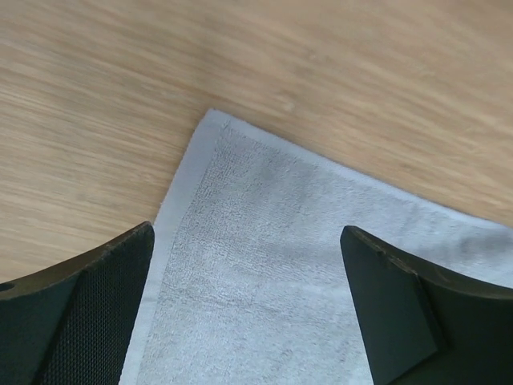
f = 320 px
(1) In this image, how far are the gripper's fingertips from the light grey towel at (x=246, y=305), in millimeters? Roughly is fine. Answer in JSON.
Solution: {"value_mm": 90}
